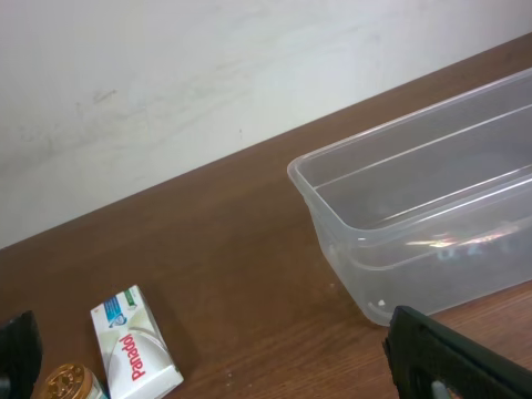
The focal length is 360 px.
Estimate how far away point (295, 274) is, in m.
0.344
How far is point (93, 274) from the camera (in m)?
0.463
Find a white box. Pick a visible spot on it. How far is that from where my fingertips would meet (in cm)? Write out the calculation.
Where the fingertips would meet: at (213, 328), depth ≈ 9.5 cm
White box: at (141, 369), depth ≈ 27.2 cm
Forward = object depth - fingertip depth = 27.2 - 9.5 = 17.7 cm
Right of the fingertips ≈ -5.7 cm
Down from the fingertips ≈ 9.4 cm
Straight-line distance = √(forward² + right² + down²) = √(17.7² + (-5.7)² + 9.4²) = 20.8 cm
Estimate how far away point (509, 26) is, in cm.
63.2
